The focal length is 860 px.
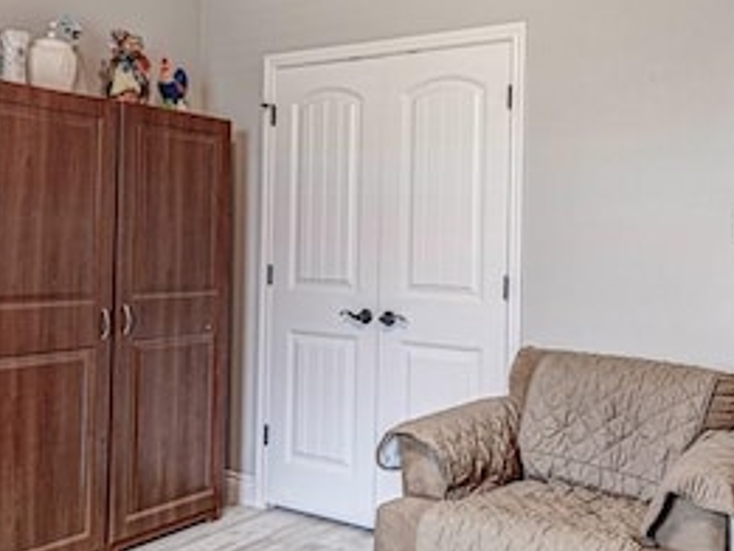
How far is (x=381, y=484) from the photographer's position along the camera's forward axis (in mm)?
3758

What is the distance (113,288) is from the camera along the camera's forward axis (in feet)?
11.2

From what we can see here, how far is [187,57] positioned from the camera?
4.26 meters

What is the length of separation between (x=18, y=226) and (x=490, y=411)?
1.75 meters

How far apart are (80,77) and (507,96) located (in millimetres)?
1846

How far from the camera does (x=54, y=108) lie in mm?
3139

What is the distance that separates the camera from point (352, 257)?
12.5ft

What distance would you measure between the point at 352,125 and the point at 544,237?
3.43 feet

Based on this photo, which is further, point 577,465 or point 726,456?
point 577,465

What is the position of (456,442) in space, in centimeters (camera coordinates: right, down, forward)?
(29, 52, 270)

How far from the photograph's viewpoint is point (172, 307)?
3.65m

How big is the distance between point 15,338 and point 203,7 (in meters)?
2.03

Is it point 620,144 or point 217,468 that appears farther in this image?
point 217,468

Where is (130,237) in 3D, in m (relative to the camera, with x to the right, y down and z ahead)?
(-0.93, -0.16, 3.46)

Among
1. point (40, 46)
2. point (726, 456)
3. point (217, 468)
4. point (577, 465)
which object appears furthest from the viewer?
point (217, 468)

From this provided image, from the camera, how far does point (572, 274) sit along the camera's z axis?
3194mm

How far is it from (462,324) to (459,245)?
321 mm

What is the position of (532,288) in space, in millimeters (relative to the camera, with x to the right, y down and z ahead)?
(646, 44, 3289)

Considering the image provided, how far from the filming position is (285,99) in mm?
3998

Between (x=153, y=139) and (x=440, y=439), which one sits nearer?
(x=440, y=439)

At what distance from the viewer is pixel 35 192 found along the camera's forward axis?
3098mm

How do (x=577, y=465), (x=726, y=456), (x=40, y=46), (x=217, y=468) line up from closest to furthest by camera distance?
1. (x=726, y=456)
2. (x=577, y=465)
3. (x=40, y=46)
4. (x=217, y=468)

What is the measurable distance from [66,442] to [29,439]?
152 mm
